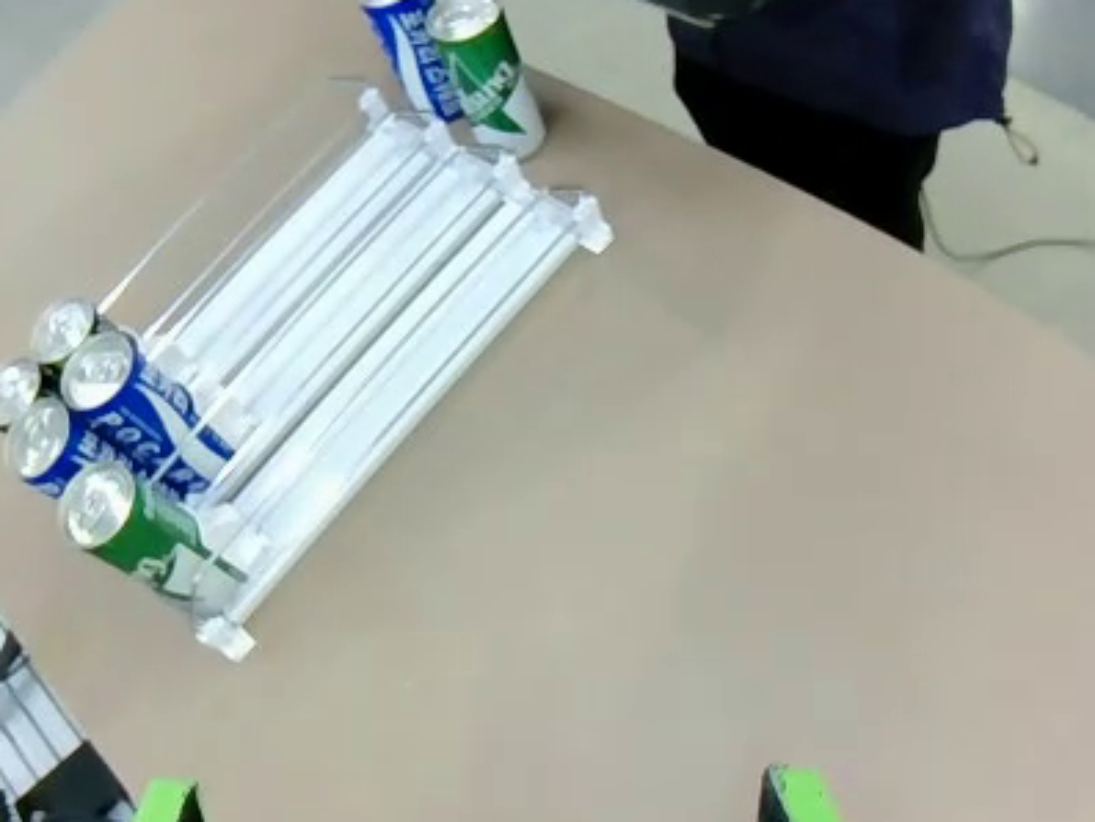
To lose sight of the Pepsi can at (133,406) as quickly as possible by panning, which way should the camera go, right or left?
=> right
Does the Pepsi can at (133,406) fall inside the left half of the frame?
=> yes
